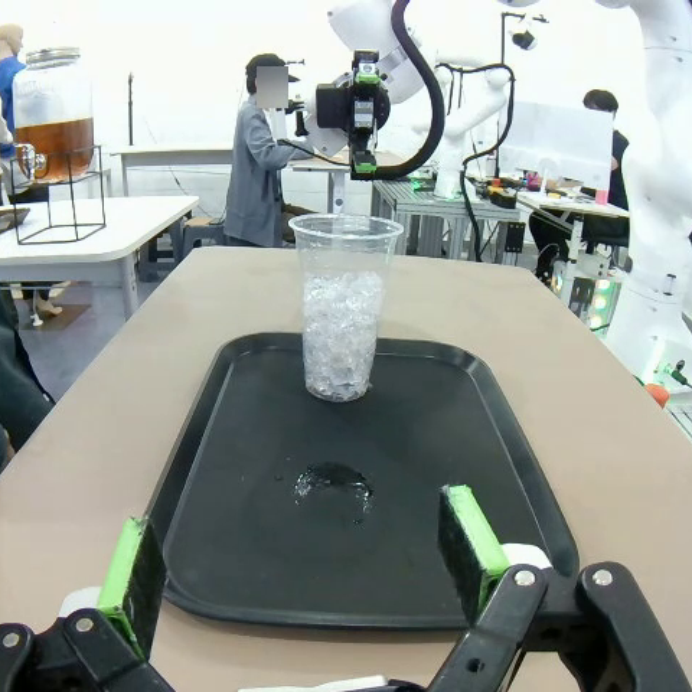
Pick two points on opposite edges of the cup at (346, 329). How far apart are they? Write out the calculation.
Physical size ~ 16.1 cm
Edges: (346, 215), (346, 401)
Apparent size = 401 - 215 = 186 px
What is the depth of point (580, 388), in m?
0.479
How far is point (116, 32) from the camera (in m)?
3.106
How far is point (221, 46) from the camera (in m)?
3.112
